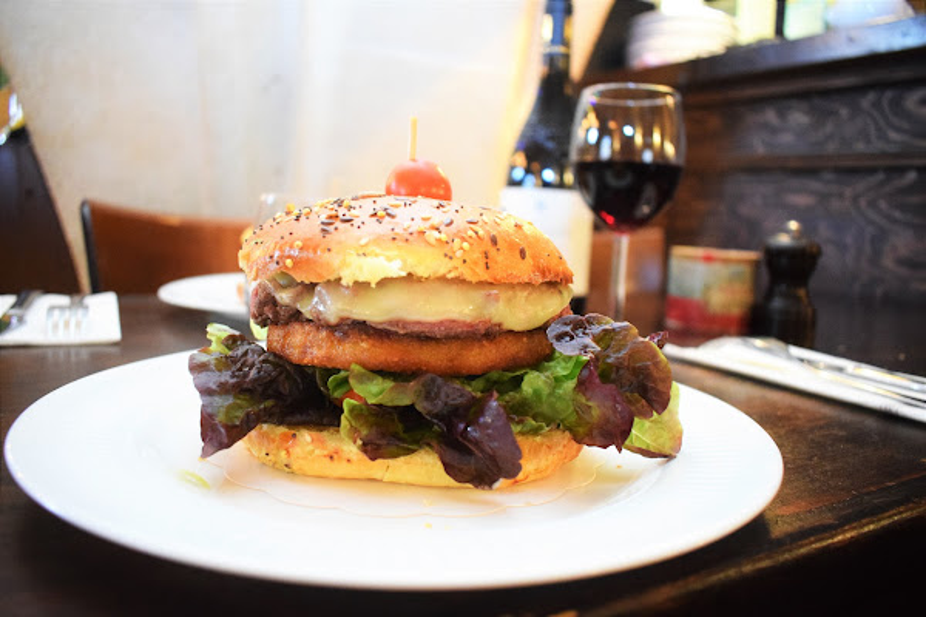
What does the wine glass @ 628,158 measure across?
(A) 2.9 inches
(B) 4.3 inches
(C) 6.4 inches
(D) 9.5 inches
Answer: A
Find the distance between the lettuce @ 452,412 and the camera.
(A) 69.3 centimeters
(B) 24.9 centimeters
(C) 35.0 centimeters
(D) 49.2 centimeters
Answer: C
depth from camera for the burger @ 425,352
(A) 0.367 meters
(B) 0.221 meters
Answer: A
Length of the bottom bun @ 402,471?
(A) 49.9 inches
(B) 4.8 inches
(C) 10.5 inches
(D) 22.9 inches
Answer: B
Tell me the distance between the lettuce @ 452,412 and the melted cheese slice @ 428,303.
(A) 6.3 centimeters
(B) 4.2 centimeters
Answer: B
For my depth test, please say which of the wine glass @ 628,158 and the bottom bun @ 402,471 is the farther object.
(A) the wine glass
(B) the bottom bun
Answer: A
